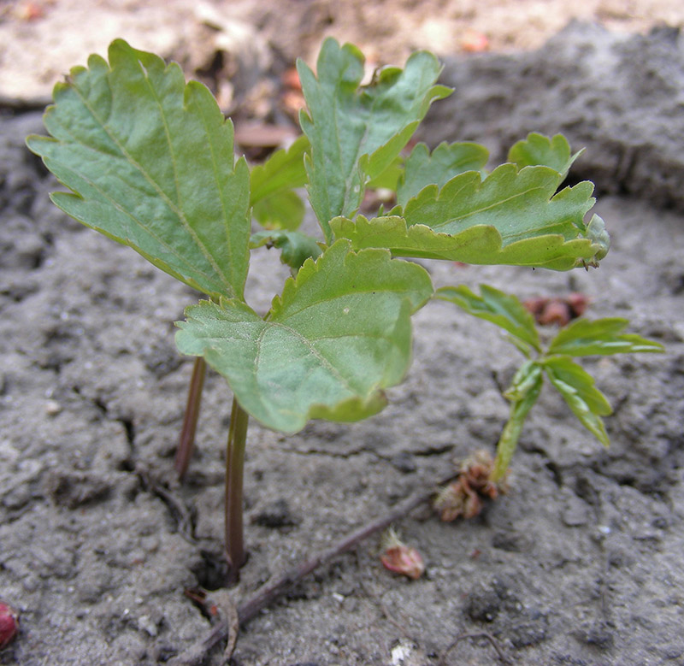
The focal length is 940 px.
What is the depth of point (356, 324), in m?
0.093
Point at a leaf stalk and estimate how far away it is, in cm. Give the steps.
Position in the image: (235, 492)
Endpoints: (232, 584), (237, 401)
Size in pixels = √((237 - 232)² + (584 - 401)²) = 183 px
Real size ≈ 2.1 cm
Depth = focal length × real size / size in pixels = 940 × 2.1 / 183 = 10.8 cm
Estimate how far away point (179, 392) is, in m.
0.141
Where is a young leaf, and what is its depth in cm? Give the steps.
Position in the image: (466, 244)
Endpoints: (330, 226), (597, 255)
Size in pixels = √((597 - 330)² + (255 - 226)²) = 269 px
Real size ≈ 2.7 cm
Depth = focal length × real size / size in pixels = 940 × 2.7 / 269 = 9.4 cm
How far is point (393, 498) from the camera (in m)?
0.128
